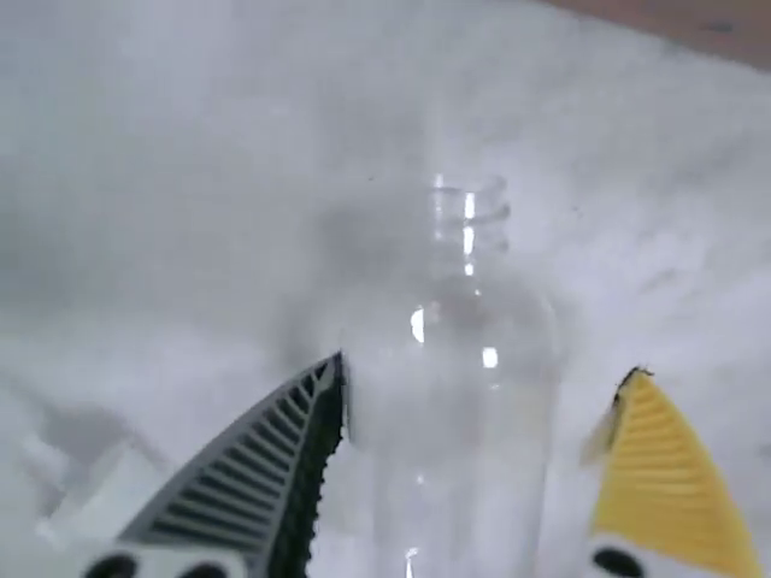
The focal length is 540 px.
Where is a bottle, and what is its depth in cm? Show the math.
Position in the image: (453, 379)
Edge pixels: (351, 376), (555, 376)
Size in pixels = 555 - 351 = 204 px
Physical size ~ 5.0 cm
Depth = focal length * physical size / size in pixels = 540 * 5.0 / 204 = 13.2 cm
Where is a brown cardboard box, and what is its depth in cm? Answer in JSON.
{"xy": [731, 29], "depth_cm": 10.9}
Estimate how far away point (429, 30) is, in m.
0.109
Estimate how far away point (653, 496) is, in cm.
8.8
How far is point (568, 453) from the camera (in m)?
0.140
